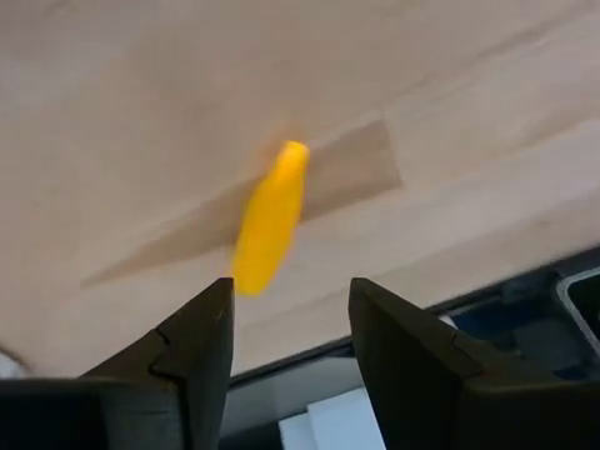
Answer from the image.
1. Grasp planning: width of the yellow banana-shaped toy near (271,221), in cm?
1.7 cm
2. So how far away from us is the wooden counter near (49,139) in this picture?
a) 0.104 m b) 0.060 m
a
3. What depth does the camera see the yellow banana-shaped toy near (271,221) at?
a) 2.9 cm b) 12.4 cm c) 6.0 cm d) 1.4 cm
b
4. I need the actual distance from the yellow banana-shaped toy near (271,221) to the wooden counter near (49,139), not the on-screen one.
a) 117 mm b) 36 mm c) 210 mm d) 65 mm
d
